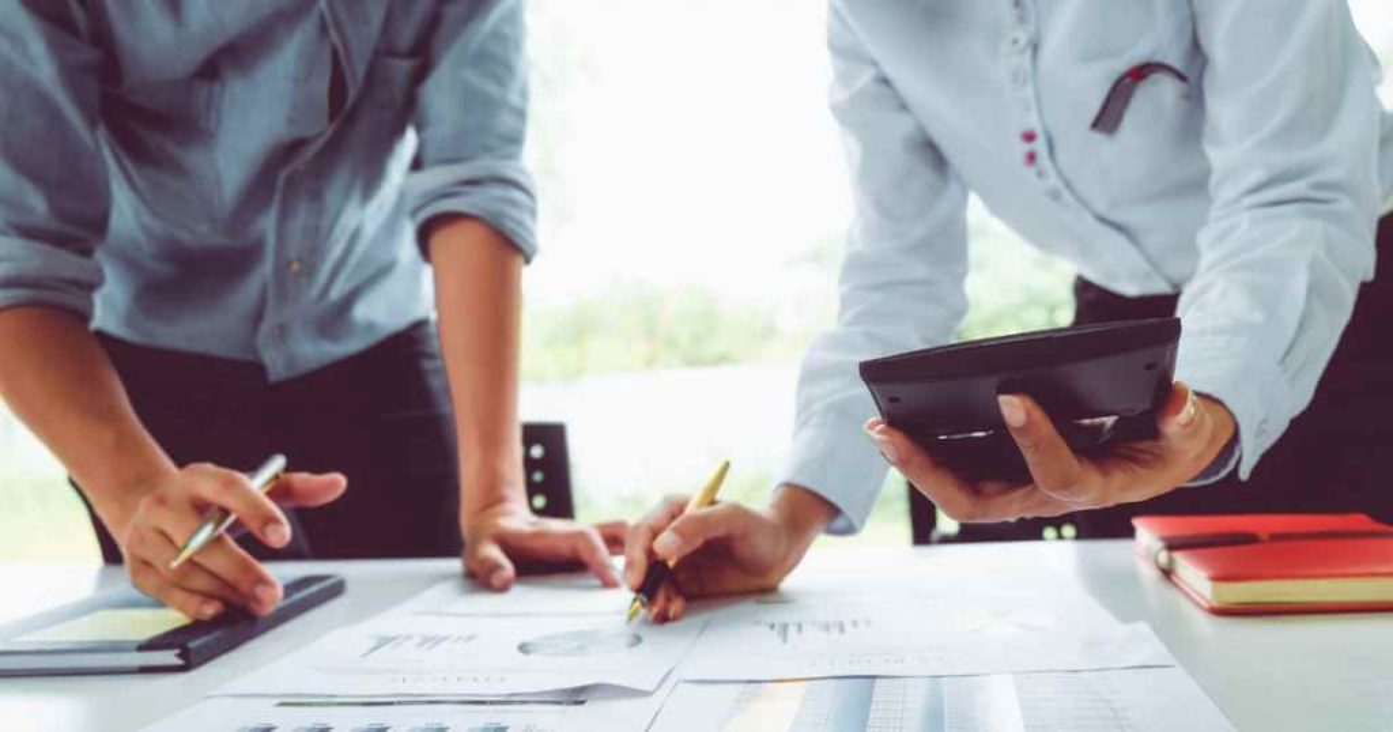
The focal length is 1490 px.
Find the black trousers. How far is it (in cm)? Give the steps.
Pixel: (317, 434)
Endpoints: (125, 387), (457, 479)
Span in pixels = √((457 - 125)² + (479 - 387)²) = 345 px
Physical span ≈ 33.0 cm
Depth = focal length × physical span / span in pixels = 1490 × 33.0 / 345 = 142.5 cm
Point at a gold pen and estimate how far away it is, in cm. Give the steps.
Pixel: (665, 568)
Endpoints: (627, 623), (728, 460)
Span in pixels = √((728 - 627)² + (623 - 460)²) = 192 px
Physical span ≈ 12.9 cm
Depth = focal length × physical span / span in pixels = 1490 × 12.9 / 192 = 100.1 cm
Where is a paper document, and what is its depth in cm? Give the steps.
Pixel: (921, 638)
Endpoints: (695, 648), (1151, 634)
Span in pixels = √((1151 - 695)² + (648 - 634)²) = 456 px
Physical span ≈ 27.4 cm
Depth = focal length × physical span / span in pixels = 1490 × 27.4 / 456 = 89.5 cm
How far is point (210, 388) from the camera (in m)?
1.389
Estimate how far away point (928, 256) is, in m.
1.302
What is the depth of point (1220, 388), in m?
0.982
